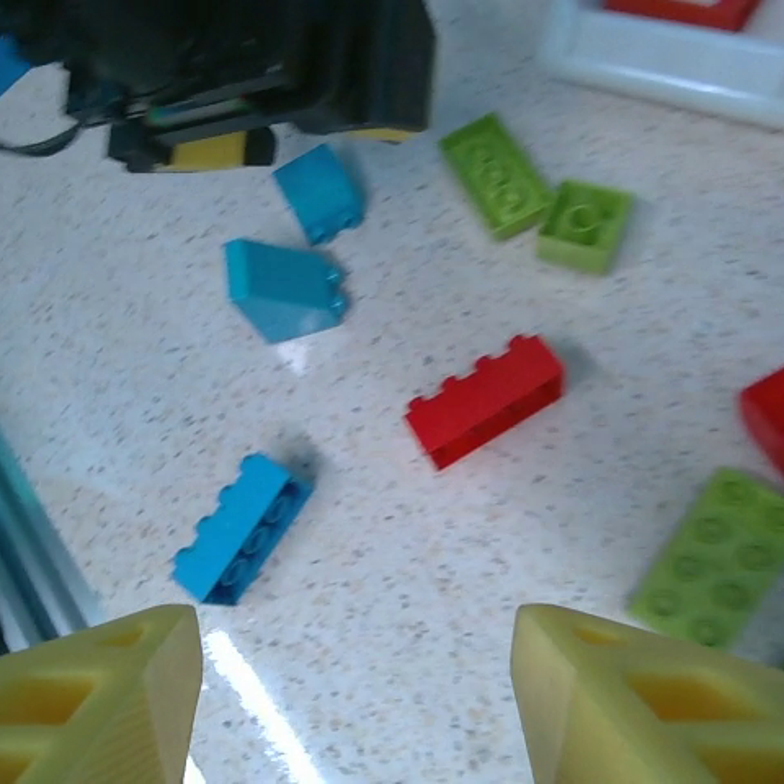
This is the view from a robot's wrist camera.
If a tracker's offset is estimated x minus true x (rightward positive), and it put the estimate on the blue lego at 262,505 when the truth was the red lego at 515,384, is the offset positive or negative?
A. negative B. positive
A
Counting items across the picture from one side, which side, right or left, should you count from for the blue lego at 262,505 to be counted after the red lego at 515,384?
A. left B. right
B
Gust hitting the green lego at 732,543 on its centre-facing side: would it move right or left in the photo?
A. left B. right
B
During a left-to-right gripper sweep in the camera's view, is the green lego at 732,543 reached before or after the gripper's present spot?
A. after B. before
A
